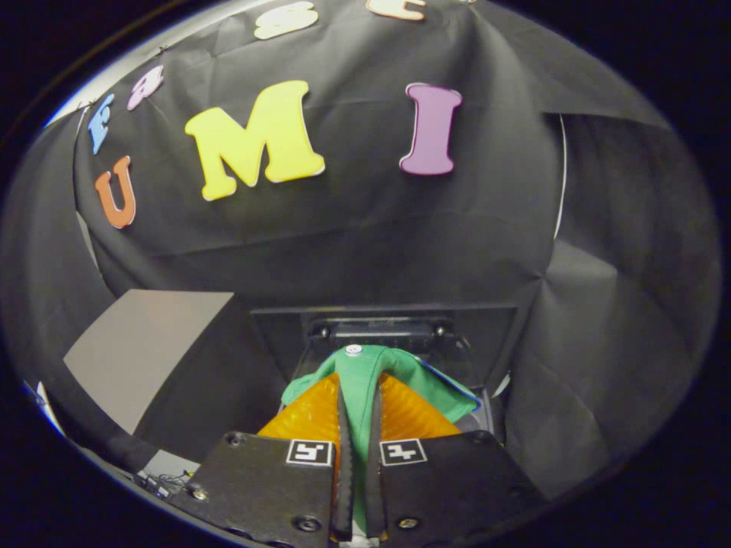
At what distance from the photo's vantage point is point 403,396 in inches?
4.40

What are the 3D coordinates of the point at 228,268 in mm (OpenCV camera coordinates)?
(-438, -23, 696)

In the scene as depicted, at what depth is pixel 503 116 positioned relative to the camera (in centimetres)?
40.4

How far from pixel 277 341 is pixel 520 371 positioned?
739 millimetres

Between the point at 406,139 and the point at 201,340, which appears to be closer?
the point at 201,340

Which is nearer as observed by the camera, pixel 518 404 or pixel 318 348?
pixel 318 348

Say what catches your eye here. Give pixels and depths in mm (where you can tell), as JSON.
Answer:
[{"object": "grey flat panel", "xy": [146, 354]}, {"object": "washing machine", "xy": [378, 329], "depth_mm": 294}]

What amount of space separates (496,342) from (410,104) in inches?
23.40

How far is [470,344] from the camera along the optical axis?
30.0 cm

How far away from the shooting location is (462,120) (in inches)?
17.98

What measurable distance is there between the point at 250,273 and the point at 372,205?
1.438 ft

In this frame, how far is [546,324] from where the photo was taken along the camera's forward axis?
531 mm

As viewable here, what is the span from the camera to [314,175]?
54.2 centimetres

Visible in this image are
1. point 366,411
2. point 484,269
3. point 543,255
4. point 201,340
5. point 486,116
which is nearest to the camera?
point 366,411

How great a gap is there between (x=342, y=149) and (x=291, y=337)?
0.480 m

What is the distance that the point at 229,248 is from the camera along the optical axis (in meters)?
0.656

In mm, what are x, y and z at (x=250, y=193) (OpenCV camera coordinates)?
(-302, -244, 562)

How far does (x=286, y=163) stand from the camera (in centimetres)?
51.1
